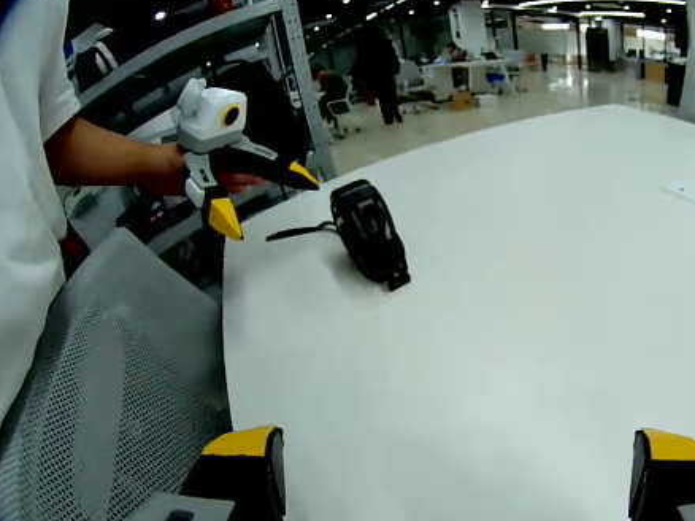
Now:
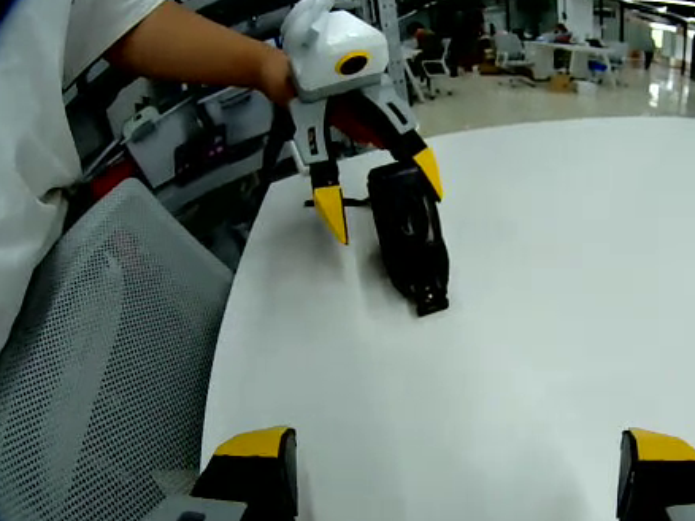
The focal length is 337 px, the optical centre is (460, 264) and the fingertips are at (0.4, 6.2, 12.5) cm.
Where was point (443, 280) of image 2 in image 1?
[403, 262]
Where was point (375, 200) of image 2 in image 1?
[339, 213]
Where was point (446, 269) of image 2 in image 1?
[404, 255]
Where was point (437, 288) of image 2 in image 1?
[400, 268]
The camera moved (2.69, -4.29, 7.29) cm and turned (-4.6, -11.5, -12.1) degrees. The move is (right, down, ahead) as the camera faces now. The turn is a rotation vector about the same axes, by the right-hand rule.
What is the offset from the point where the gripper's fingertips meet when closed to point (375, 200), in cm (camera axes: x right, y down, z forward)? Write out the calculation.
Match in image 1: (339, 213)
Lens distortion: too large to triangulate
Depth by eye ≈ 24.8 cm
Right of the camera ≈ -6.5 cm
Down from the camera ≈ -4.8 cm
Offset = (right, down, depth) - fingertips = (-6.5, -4.8, 24.8) - (0.4, 6.2, 12.5) = (-6.9, -11.0, 12.3) cm
Would the fingertips close on that exact spot? no
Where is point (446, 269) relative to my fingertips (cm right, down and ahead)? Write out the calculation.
Match in image 1: (404, 255)
Lens distortion: small
Corrected for the turn = (404, 255) rotated by (4.6, 11.5, 12.1) degrees = (478, 224)
Disparity in y = 224 - 269 = -45 px
Pixels from centre = 224 - 264 = -40 px
Depth = (focal length × move down - pixels from centre × move ahead) / disparity = (337 × (-4.29) - (-40) × 7.29) / (-45) = (-1445.73 - (-291.6)) / (-45) = -1154.13 / (-45) = 25.6 cm
Right of the camera = (x - centre x) × depth / focal length = (446 - 460) × 25.6 / 337 = -1.1 cm
Down from the camera = (y - centre y) × depth / focal length = (269 - 264) × 25.6 / 337 = 0.4 cm
Offset = (right, down, depth) - fingertips = (-1.1, 0.4, 25.6) - (0.4, 6.2, 12.5) = (-1.5, -5.8, 13.1) cm
Would the fingertips close on that exact spot? no
